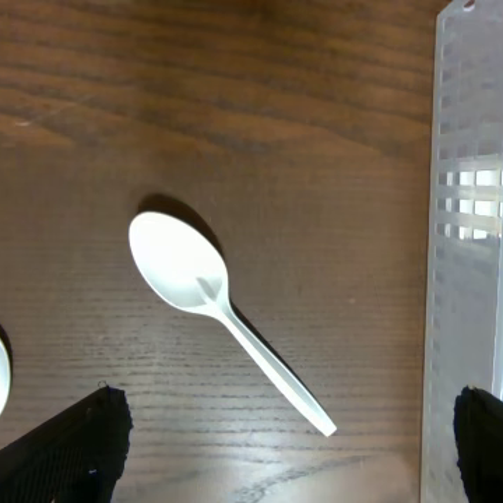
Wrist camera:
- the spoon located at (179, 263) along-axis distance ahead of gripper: 13.9 cm
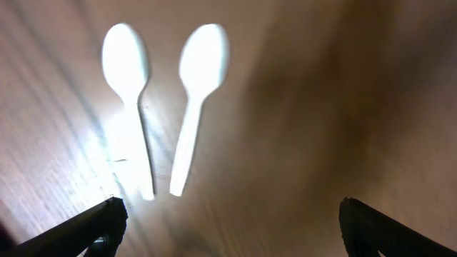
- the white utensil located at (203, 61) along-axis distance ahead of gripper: 14.7 cm
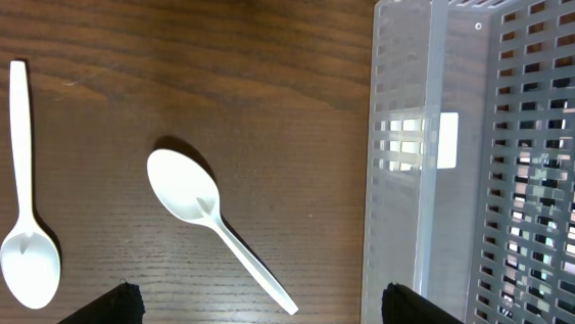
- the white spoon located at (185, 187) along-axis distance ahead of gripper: 13.9 cm
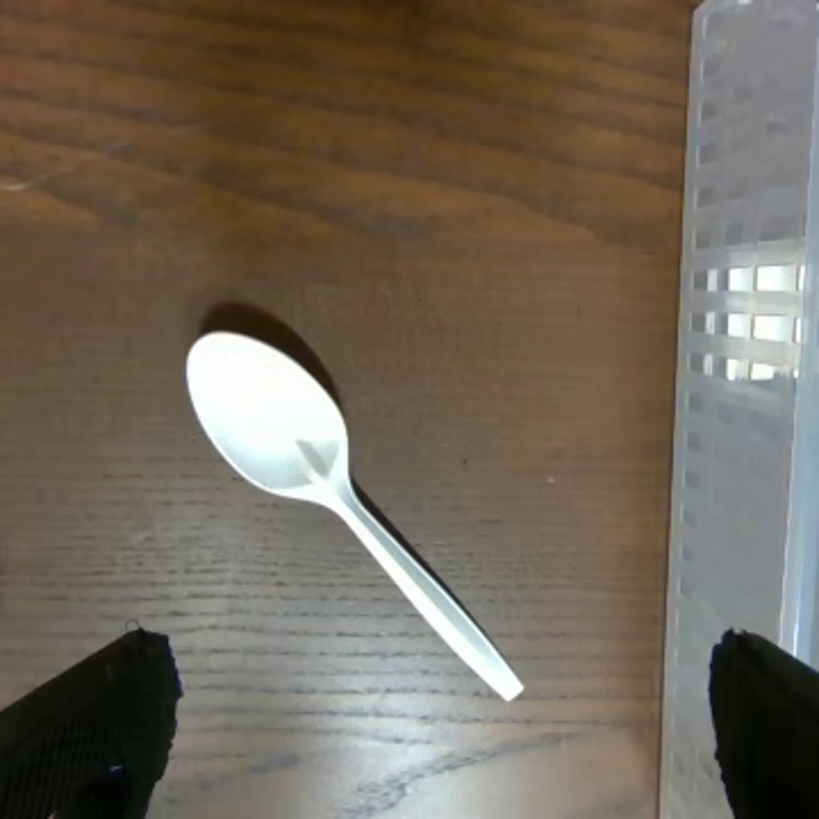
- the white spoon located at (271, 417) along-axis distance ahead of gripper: 13.7 cm
